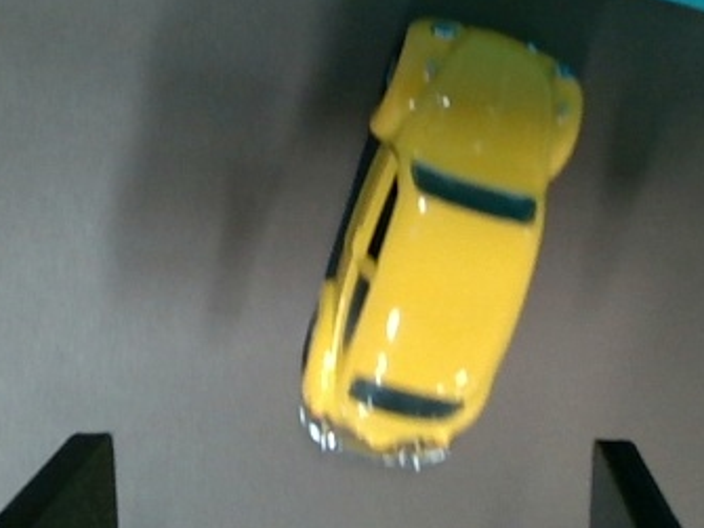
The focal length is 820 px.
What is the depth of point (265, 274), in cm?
21.1
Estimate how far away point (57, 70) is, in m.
0.20
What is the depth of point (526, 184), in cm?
18.7
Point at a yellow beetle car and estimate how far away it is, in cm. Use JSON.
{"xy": [478, 120], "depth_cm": 18.6}
